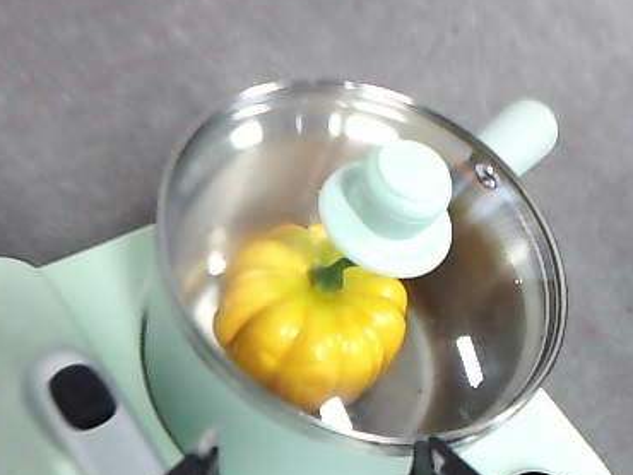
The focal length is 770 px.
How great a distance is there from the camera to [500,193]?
32.0cm

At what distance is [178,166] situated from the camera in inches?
10.98

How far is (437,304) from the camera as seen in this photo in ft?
1.084

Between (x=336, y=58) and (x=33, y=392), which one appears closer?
(x=33, y=392)

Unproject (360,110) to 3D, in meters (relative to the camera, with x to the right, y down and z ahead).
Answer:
(0.018, -0.053, 0.324)

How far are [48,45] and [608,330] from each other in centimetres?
39.3

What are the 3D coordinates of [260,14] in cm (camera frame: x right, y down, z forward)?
(-4.0, -15.9, 56.4)

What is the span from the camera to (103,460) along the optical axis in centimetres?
23.6

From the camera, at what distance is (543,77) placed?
0.614m

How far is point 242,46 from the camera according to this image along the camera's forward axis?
540mm

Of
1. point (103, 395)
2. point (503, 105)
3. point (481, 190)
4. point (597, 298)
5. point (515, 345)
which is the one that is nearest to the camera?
point (103, 395)

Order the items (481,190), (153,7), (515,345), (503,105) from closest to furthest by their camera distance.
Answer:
(515,345)
(481,190)
(153,7)
(503,105)

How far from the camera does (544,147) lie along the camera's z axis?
390 mm

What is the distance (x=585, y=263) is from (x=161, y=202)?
34.0 centimetres

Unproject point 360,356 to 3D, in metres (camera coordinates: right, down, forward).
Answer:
(0.016, 0.043, 0.280)

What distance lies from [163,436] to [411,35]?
394mm

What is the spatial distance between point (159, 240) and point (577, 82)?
1.510ft

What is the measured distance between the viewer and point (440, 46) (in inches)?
23.59

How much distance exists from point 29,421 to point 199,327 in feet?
0.253

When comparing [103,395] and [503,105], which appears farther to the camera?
[503,105]

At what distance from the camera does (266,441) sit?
0.842ft

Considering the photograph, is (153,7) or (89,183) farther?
(153,7)

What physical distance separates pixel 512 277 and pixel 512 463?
0.097 meters
